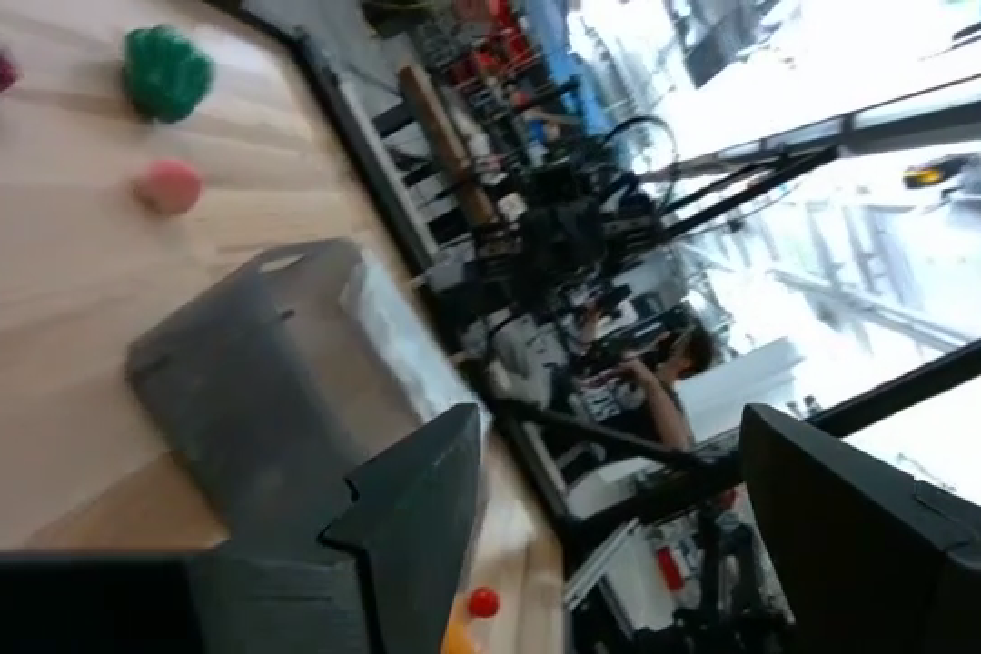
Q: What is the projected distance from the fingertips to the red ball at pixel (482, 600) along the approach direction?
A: Something like 27.9 cm.
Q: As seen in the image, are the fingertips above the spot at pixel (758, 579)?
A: Yes.
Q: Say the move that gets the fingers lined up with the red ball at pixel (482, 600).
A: You'd go 8.2 cm to the left and 31.4 cm down.
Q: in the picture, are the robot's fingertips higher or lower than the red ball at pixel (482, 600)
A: In the picture, the robot's fingertips appear higher than the red ball at pixel (482, 600).
